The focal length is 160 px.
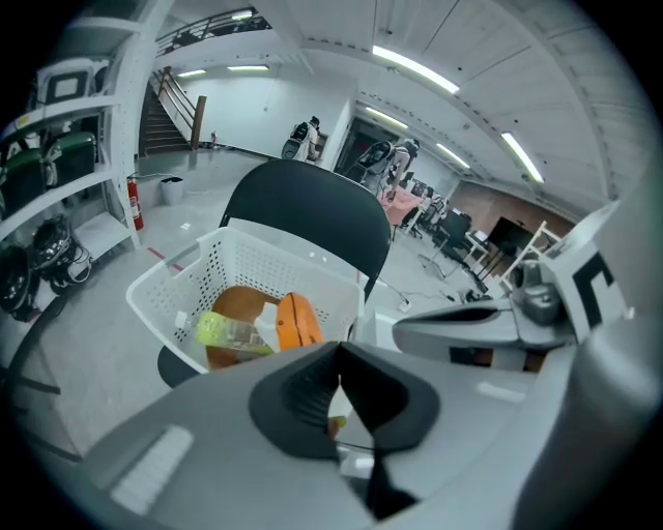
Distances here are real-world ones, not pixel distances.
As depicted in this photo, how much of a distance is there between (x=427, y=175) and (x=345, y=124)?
10.850ft

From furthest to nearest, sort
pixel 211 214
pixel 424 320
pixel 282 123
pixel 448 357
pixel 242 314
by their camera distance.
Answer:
pixel 282 123, pixel 211 214, pixel 242 314, pixel 424 320, pixel 448 357

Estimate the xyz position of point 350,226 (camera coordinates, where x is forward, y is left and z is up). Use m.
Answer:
(0.368, -0.034, 0.093)

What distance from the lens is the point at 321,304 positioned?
0.367 m

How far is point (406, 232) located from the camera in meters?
3.267

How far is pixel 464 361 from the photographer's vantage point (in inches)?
2.97

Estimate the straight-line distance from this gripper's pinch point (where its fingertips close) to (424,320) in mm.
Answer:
71

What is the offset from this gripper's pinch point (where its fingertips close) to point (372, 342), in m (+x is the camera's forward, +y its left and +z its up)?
(0.360, -0.108, -0.197)

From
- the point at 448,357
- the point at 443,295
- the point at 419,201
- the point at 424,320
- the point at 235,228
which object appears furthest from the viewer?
the point at 419,201

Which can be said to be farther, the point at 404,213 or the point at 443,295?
the point at 404,213

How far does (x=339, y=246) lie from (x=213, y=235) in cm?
28.4

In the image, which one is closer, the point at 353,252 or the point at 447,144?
the point at 353,252

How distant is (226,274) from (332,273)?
27.8cm

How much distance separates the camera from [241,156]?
304.0 centimetres

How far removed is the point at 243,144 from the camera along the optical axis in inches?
123.36

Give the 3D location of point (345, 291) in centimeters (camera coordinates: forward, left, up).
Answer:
(33.3, -1.9, -5.7)

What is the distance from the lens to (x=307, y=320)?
28.2 centimetres

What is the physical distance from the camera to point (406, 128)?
144.59 inches

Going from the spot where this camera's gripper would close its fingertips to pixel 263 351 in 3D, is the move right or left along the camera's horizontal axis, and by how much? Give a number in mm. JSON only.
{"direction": "left", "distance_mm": 159}

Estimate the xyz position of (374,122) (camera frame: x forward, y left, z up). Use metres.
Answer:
(4.035, -1.251, 4.735)

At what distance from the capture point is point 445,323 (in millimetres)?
101

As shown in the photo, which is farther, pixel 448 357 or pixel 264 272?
pixel 264 272

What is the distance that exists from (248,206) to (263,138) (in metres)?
4.392

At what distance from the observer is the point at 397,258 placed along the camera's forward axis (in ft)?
6.901

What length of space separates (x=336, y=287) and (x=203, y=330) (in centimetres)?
26.8

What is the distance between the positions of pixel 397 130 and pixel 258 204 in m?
6.016

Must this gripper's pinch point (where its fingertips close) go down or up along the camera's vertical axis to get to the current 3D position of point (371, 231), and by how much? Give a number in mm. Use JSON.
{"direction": "up", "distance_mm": 134}
